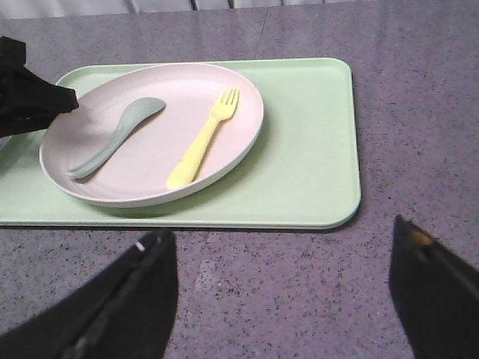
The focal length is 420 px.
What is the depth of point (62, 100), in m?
0.443
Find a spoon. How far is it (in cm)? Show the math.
Location: (144, 107)
Endpoints: (70, 176), (154, 98)
Span in pixels = sqrt((154 - 70)**2 + (176 - 98)**2) = 115 px
Physical span ~ 12.9 cm
Depth = focal length * physical span / span in pixels = 420 * 12.9 / 115 = 47.1 cm
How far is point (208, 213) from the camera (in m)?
0.371
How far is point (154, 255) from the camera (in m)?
0.099
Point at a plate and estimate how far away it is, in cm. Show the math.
Location: (131, 180)
Endpoints: (43, 169), (262, 102)
Span in pixels = sqrt((262 - 43)**2 + (169 - 102)**2) = 229 px
Physical span ~ 21.9 cm
Depth = focal length * physical span / span in pixels = 420 * 21.9 / 229 = 40.2 cm
